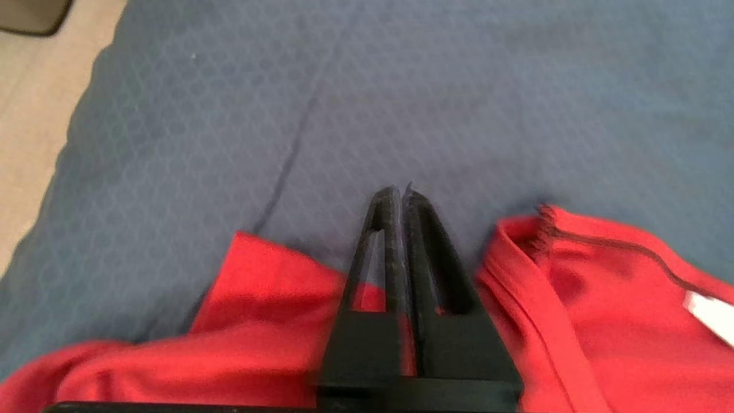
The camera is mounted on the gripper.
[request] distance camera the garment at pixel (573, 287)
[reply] 15.5 cm
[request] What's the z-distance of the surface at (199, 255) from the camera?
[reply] 14.4 cm
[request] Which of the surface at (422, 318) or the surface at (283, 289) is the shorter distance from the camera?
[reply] the surface at (422, 318)
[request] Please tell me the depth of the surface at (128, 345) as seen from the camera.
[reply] 13.6 cm
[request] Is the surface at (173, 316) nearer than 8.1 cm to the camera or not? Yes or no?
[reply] no
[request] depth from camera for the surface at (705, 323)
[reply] 16.0 cm
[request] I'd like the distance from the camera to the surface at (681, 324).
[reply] 15.9 cm
